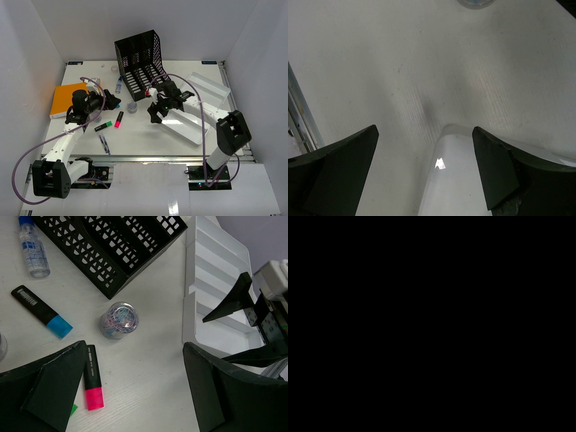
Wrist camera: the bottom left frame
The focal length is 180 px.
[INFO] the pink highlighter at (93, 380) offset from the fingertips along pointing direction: 3cm
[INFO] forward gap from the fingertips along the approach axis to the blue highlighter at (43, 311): 11cm
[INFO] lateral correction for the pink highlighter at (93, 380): Left
